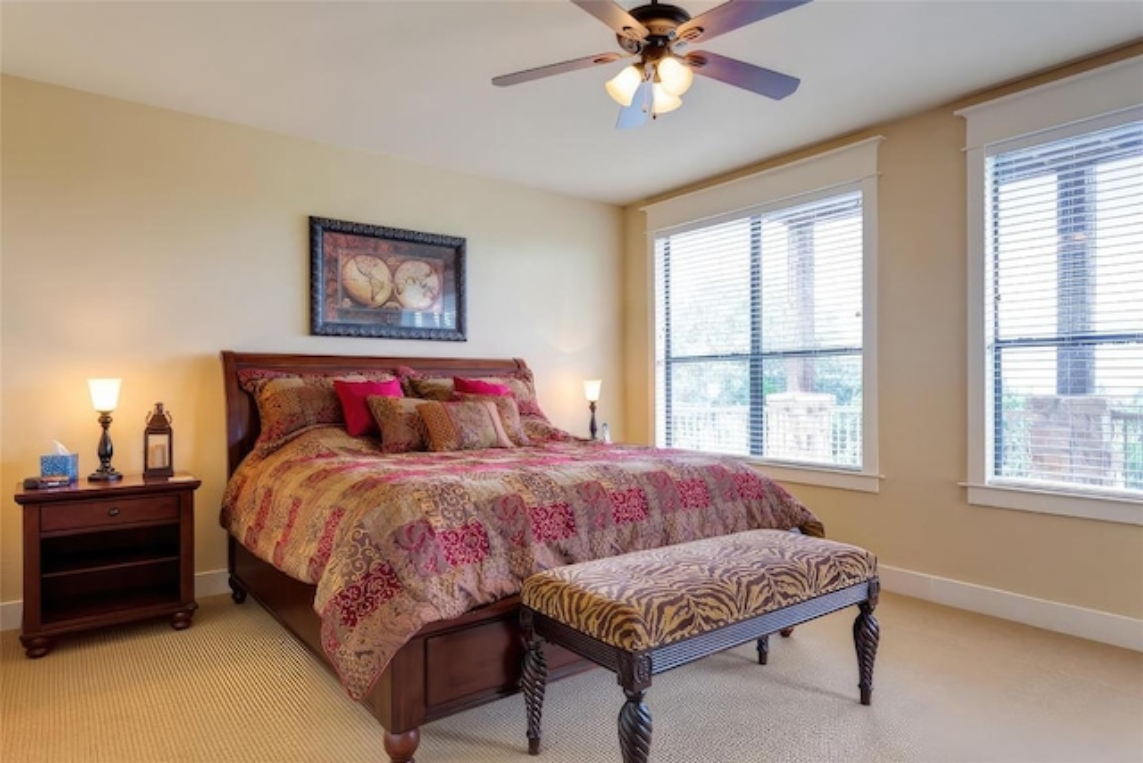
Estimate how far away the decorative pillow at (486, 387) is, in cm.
412.1
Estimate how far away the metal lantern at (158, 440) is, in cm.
337.7
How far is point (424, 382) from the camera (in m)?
4.066
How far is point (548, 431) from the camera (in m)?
4.086
